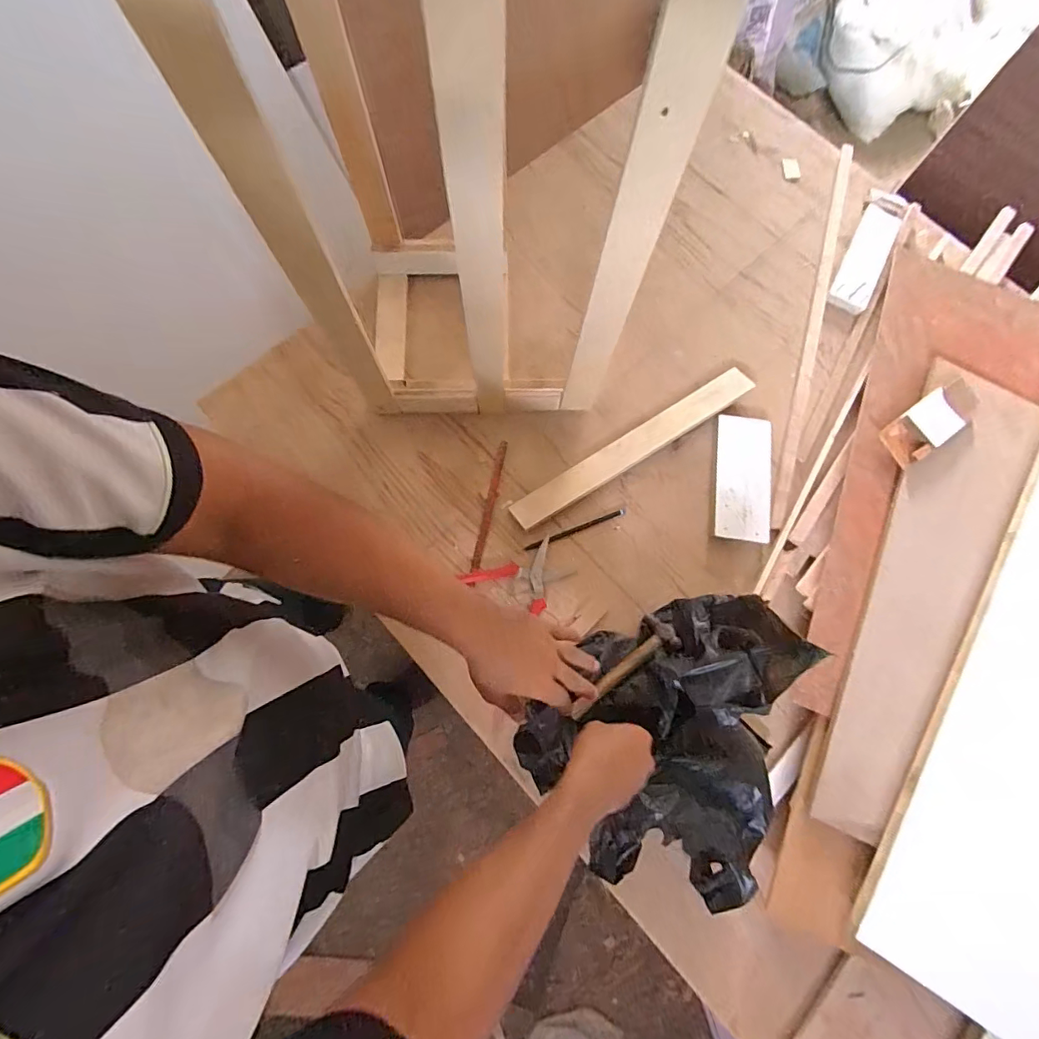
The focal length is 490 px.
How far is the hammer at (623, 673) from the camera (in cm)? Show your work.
Opposite edges: (570, 711), (672, 628)
Physical span across the line of sight ≈ 18.2 cm
Apparent span = sqrt((672 - 570)^2 + (711 - 628)^2) = 132 px
Depth = focal length * physical span / apparent span = 490 * 18.2 / 132 = 67.6 cm
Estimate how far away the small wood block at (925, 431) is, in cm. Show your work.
Opposite edges: (889, 454), (970, 395)
Physical span across the line of sight ≈ 15.3 cm
Apparent span = sqrt((970 - 889)^2 + (454 - 395)^2) = 100 px
Depth = focal length * physical span / apparent span = 490 * 15.3 / 100 = 75.0 cm
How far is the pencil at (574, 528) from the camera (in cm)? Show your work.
Opposite edges: (524, 550), (624, 510)
Physical span across the line of sight ≈ 16.5 cm
Apparent span = sqrt((624 - 524)^2 + (550 - 510)^2) = 108 px
Depth = focal length * physical span / apparent span = 490 * 16.5 / 108 = 74.9 cm
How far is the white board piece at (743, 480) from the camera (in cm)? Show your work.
Opposite edges: (743, 416), (740, 542)
Physical span across the line of sight ≈ 19.5 cm
Apparent span = sqrt((743 - 740)^2 + (542 - 416)^2) = 126 px
Depth = focal length * physical span / apparent span = 490 * 19.5 / 126 = 75.8 cm
